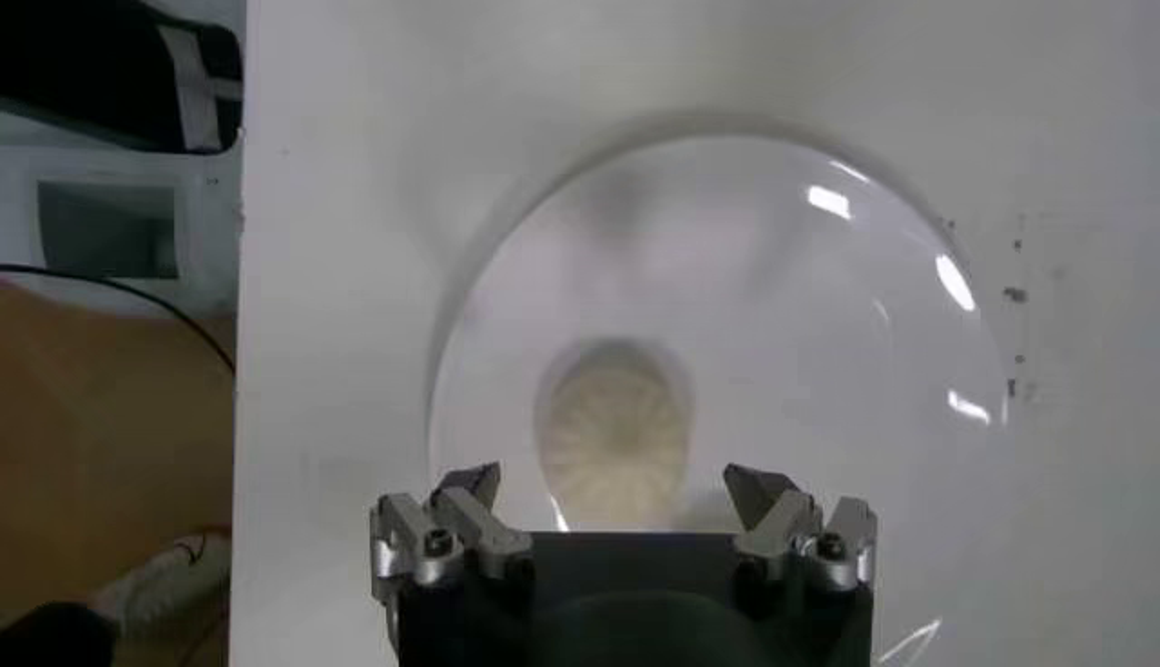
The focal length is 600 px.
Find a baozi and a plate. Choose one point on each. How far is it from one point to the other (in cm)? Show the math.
Baozi: at (618, 435), depth ≈ 32.8 cm
Plate: at (816, 309), depth ≈ 33.7 cm
Offset across the image ≈ 13.3 cm
Depth offset = 33.7 − 32.8 = 0.9 cm
Total distance = √(offset across the image² + depth offset²) = √(13.3² + 0.9²) = 13.3 cm
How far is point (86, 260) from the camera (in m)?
0.798
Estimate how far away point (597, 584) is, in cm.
14.3
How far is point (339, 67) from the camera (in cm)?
31.9
